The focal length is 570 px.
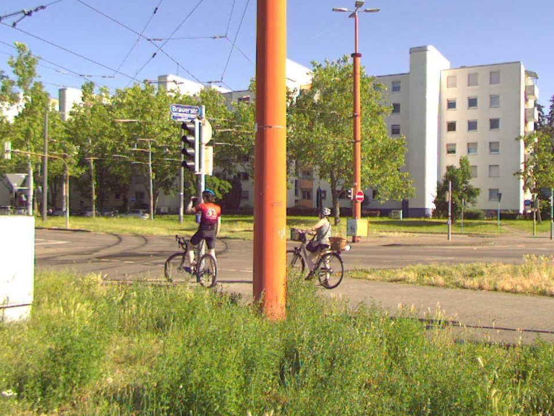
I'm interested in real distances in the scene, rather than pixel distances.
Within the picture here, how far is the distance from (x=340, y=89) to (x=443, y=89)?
2038 centimetres

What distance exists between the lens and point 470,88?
70862 millimetres

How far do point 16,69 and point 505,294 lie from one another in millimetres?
44316

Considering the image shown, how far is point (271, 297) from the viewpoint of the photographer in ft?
24.7

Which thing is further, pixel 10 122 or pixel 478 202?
pixel 478 202

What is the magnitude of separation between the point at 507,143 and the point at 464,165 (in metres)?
12.0

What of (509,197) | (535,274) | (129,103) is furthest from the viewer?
(509,197)

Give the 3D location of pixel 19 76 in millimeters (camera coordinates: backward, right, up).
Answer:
(-44539, -19502, 9628)

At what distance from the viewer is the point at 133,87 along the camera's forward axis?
63295mm

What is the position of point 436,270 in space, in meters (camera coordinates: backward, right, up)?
(-13.25, 3.74, -1.39)

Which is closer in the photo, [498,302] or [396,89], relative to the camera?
[498,302]

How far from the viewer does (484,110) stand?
229 ft

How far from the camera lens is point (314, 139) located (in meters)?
51.5

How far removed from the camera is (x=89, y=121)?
59.4m

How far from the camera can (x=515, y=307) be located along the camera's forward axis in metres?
8.79

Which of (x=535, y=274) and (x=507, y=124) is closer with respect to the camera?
(x=535, y=274)

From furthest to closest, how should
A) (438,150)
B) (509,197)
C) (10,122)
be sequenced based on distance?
(438,150), (509,197), (10,122)

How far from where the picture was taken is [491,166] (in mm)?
69649

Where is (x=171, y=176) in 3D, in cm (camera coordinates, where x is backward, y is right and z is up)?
(-7532, -1358, 391)

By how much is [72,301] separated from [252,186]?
2917mm

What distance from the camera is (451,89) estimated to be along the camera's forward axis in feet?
237

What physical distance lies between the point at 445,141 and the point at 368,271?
62.8 metres

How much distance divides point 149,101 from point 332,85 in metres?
17.8
